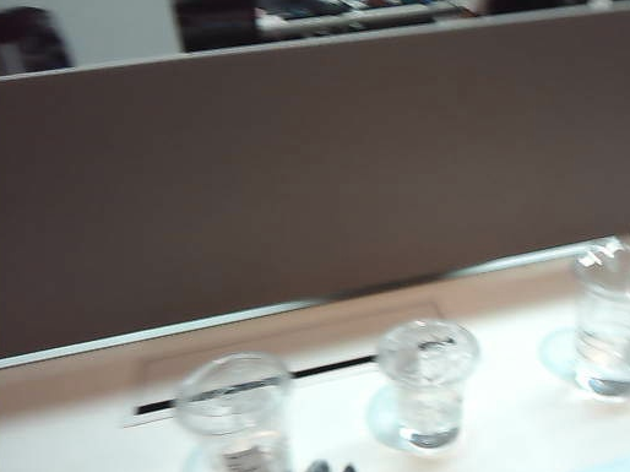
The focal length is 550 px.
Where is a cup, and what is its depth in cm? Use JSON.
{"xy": [229, 402], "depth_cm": 45.7}
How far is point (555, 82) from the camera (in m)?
0.661
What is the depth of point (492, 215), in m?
0.745
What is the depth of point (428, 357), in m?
0.514
